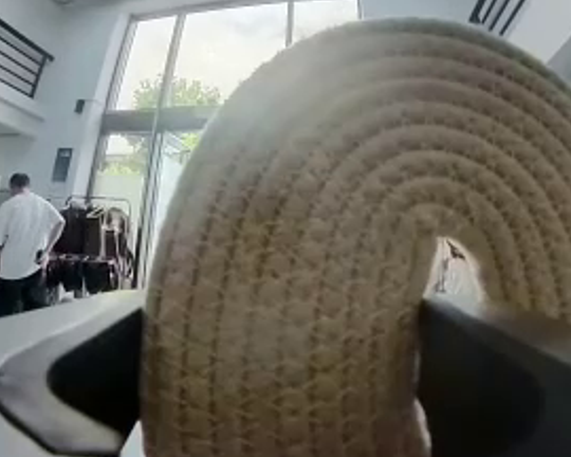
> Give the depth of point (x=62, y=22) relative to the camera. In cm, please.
Around 393.4 centimetres.
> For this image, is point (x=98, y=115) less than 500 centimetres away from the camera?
Yep.
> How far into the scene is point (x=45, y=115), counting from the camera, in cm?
Around 385.5 centimetres.
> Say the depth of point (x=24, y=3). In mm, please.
Around 3167 millimetres.
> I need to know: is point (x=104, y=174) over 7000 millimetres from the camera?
Nope.
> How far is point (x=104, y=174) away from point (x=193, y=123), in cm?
Around 146.3 centimetres.
